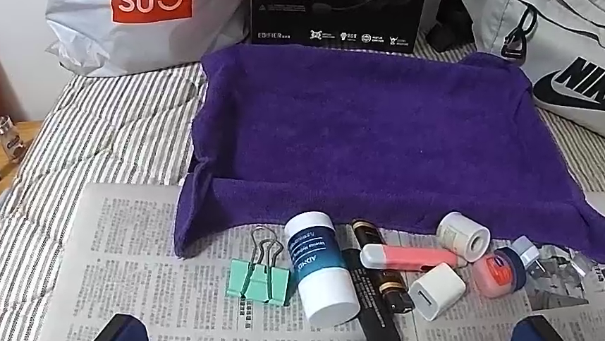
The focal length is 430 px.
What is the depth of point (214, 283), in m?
0.301
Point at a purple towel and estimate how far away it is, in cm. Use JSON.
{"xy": [374, 127], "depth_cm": 42.4}
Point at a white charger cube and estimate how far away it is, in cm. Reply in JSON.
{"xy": [436, 290], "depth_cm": 28.4}
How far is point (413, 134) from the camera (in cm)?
42.4
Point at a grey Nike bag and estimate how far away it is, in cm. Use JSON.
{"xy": [599, 51], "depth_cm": 40.7}
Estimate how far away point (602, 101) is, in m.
0.429
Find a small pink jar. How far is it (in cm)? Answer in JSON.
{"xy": [493, 272], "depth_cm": 30.4}
